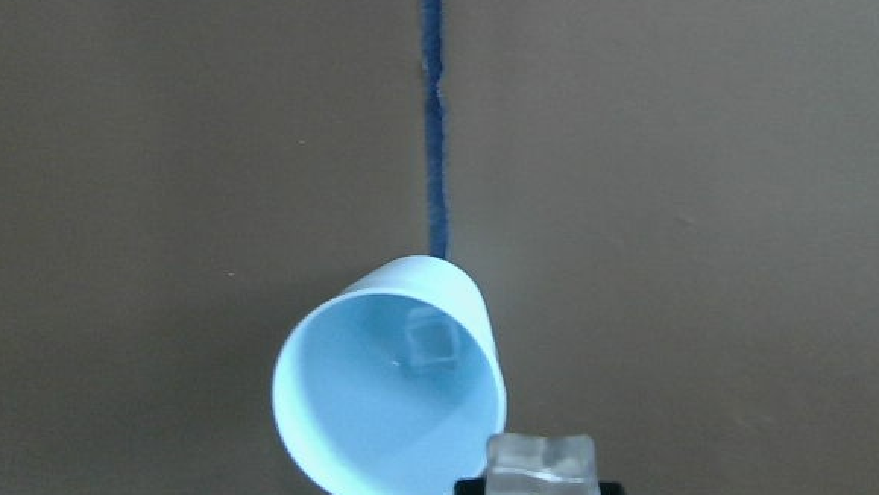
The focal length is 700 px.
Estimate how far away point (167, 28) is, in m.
0.307
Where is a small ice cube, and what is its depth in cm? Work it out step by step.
Pixel: (544, 474)
Endpoints: (486, 472), (595, 472)
Size in the image = 595 - 486 = 109 px
Physical size ≈ 2.2 cm
Distance = focal length × physical size / size in the image = 700 × 2.2 / 109 = 14.1 cm
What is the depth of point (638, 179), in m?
0.302
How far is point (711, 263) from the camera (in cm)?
30.4
